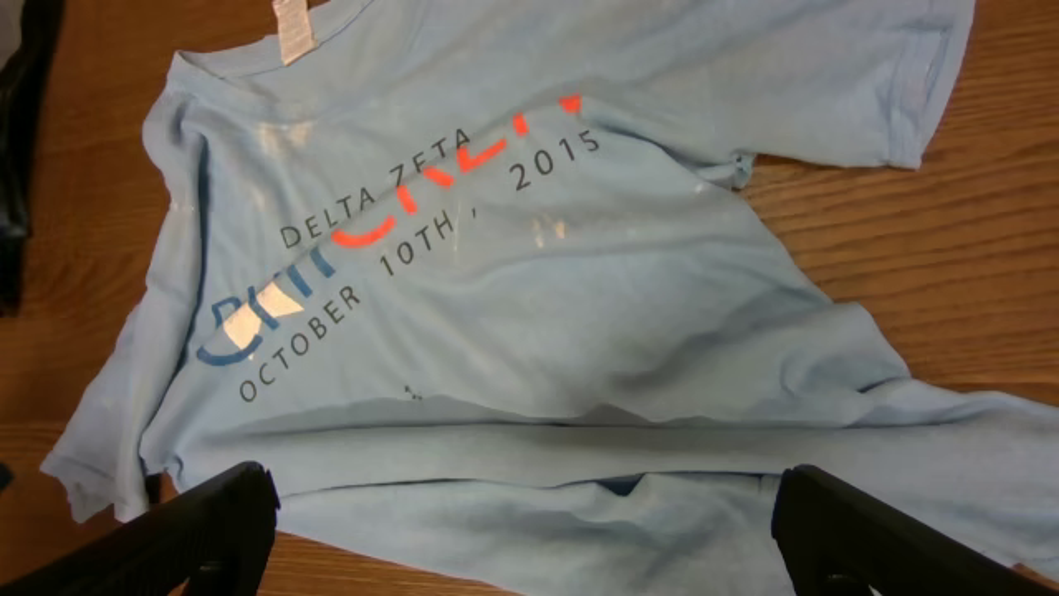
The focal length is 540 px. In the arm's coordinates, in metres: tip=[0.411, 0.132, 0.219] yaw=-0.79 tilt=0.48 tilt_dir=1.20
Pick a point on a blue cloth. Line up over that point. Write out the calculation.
Blue cloth: pixel (480, 317)
Going straight down, the gripper lands at: (607, 358)
Offset right in the image ≈ -0.078 m
Offset up in the image ≈ 0.024 m
Image right, in the arm's axes = (cos(yaw), sin(yaw)) = (cos(-0.79), sin(-0.79)) = (0.704, -0.710)
Image up, in the arm's axes = (-sin(yaw), cos(yaw)) = (0.710, 0.704)
Move = offset right * image right + offset up * image up = -0.078 * (0.704, -0.710) + 0.024 * (0.710, 0.704) = (-0.038, 0.072) m
New position = tip + move = (0.411, 0.132) + (-0.038, 0.072) = (0.373, 0.204) m
Length of the move = sqrt((-0.038)^2 + 0.072^2) = 0.081 m
Lined up before the move (within 0.02 m)? 0.081 >= 0.02, so no
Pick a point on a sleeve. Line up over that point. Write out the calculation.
Sleeve: pixel (821, 88)
Going straight down, the gripper lands at: (607, 358)
Offset right in the image ≈ 0.117 m
Offset up in the image ≈ 0.150 m
Image right, in the arm's axes = (cos(yaw), sin(yaw)) = (cos(-0.79), sin(-0.79)) = (0.704, -0.710)
Image up, in the arm's axes = (-sin(yaw), cos(yaw)) = (0.710, 0.704)
Move = offset right * image right + offset up * image up = 0.117 * (0.704, -0.710) + 0.150 * (0.710, 0.704) = (0.189, 0.023) m
New position = tip + move = (0.411, 0.132) + (0.189, 0.023) = (0.600, 0.155) m
Length of the move = sqrt(0.189^2 + 0.023^2) = 0.190 m
Lined up before the move (within 0.02 m)? 0.190 >= 0.02, so no
